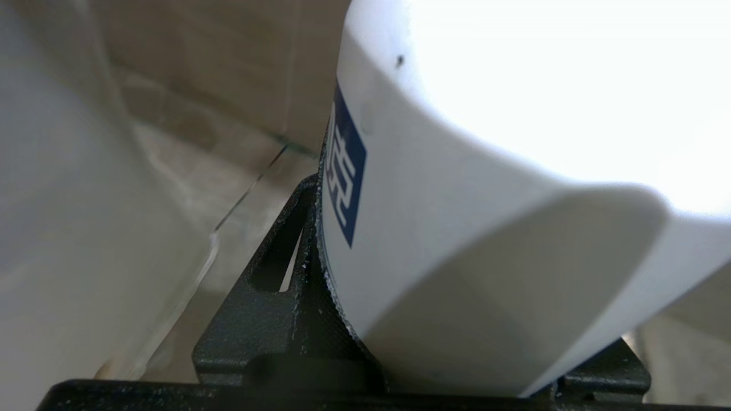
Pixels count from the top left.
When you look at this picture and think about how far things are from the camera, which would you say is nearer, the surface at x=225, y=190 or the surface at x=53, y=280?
the surface at x=53, y=280
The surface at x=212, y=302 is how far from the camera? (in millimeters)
310 mm
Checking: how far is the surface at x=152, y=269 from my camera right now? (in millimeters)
247 mm
